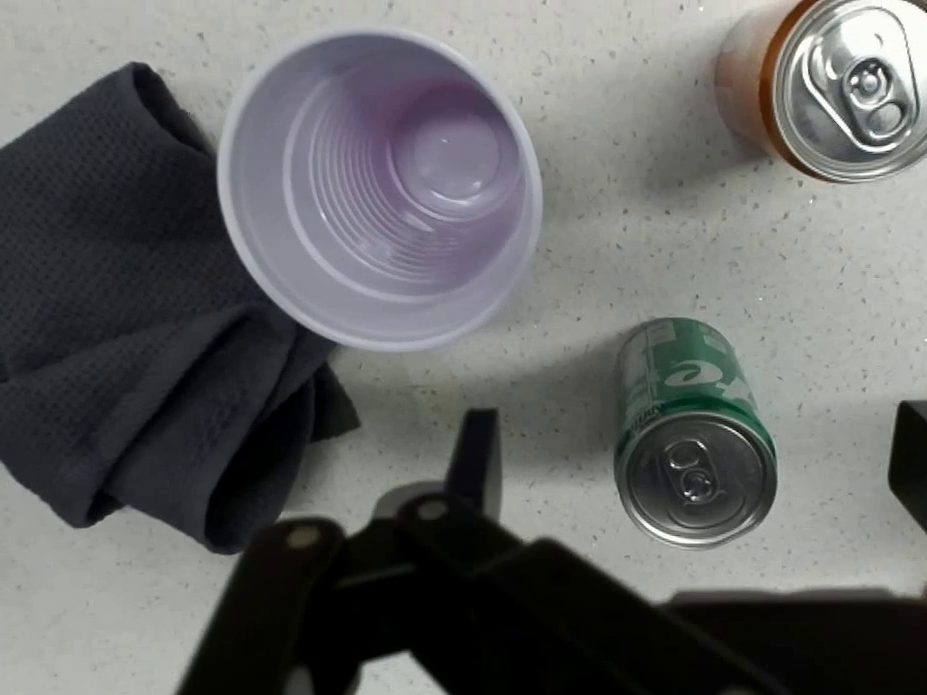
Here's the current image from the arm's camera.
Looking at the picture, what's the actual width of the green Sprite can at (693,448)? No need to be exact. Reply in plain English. Looks like 0.05 metres.
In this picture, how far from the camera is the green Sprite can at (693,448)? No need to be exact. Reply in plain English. Approximately 0.25 metres.
